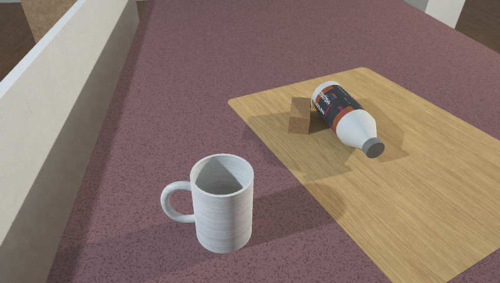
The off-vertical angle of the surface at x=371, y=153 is 0 deg.
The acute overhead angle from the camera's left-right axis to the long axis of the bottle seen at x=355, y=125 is 75 deg.
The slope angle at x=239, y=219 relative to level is 90 deg.
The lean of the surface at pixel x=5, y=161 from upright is 0 deg.
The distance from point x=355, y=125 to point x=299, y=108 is 10.9 cm.
